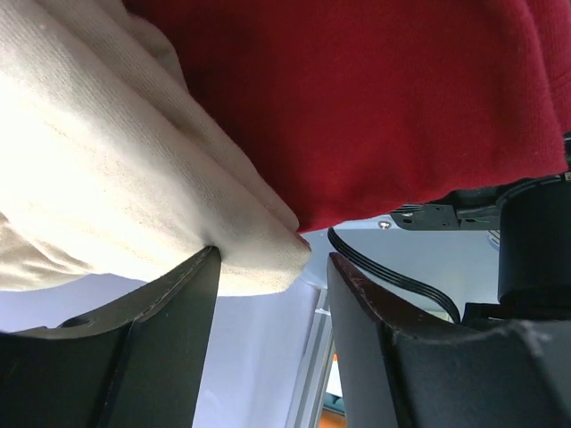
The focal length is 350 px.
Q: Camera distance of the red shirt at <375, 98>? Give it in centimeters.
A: 10.5 cm
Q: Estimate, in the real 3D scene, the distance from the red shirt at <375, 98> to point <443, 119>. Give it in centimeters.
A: 2.1 cm
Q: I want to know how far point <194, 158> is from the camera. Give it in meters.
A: 0.118 m
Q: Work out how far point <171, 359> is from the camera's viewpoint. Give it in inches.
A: 3.6 in
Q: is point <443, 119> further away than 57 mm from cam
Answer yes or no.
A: yes
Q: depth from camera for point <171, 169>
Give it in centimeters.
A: 11.5 cm
